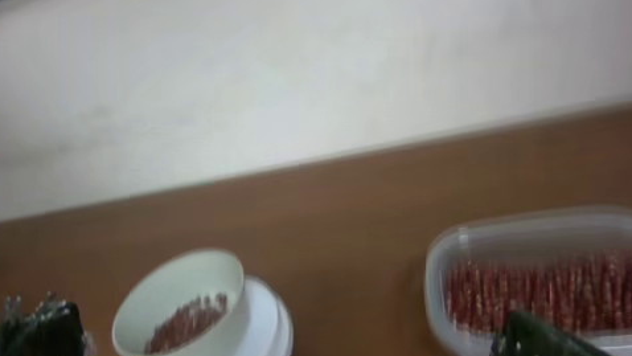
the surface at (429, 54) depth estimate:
596 mm
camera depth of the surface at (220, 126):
708 mm
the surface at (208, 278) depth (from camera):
421 mm
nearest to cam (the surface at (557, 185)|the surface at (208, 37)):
the surface at (557, 185)
